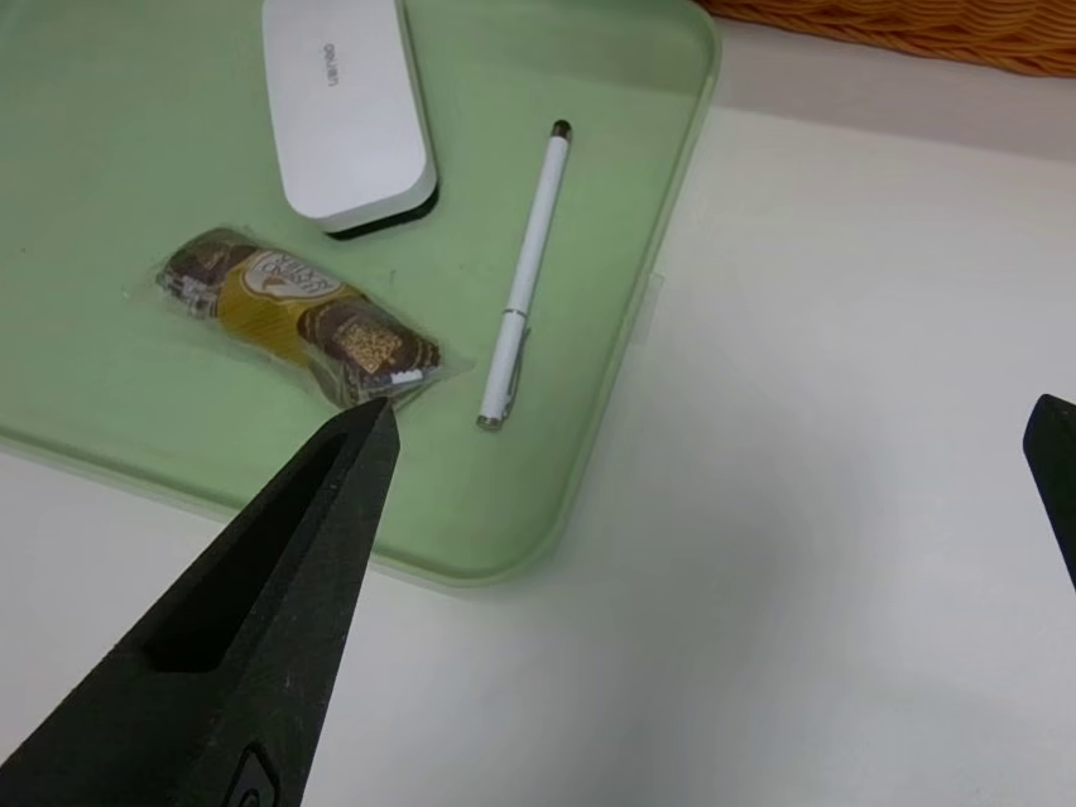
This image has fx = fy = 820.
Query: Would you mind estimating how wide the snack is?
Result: roughly 0.038 metres
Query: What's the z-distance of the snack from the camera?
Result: roughly 0.298 metres
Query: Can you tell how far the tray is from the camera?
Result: roughly 0.385 metres
